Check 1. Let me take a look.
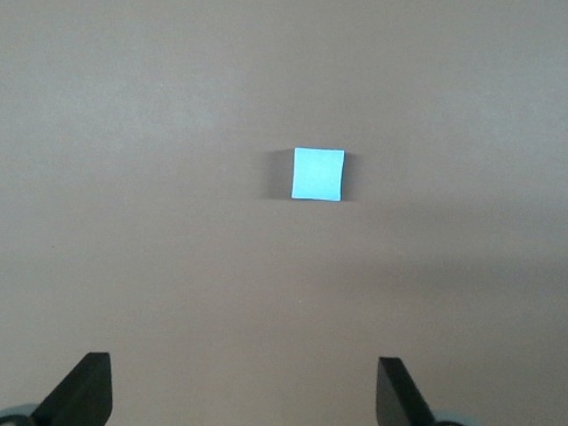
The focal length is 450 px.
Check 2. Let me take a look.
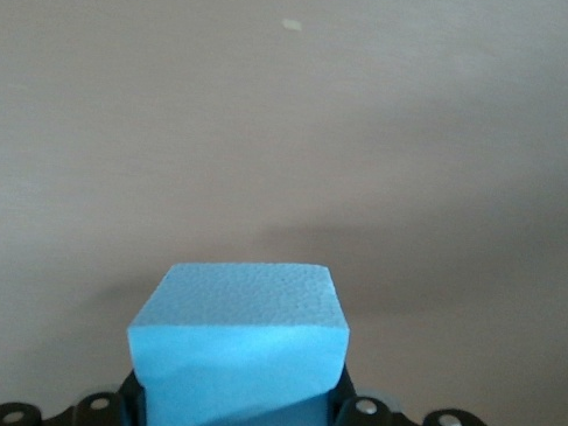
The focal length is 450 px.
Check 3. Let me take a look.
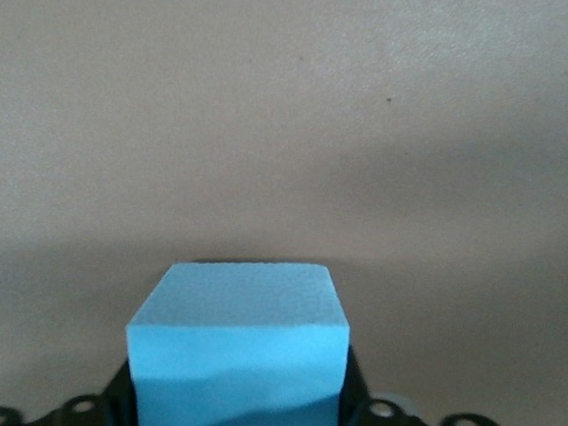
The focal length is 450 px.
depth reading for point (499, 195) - 18 cm.
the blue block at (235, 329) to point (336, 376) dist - 3 cm.
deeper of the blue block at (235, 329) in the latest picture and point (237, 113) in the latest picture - Point (237, 113) in the latest picture.
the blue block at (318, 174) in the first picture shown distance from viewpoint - 55 cm.
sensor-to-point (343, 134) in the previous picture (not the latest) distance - 24 cm.
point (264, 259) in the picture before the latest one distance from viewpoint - 25 cm.
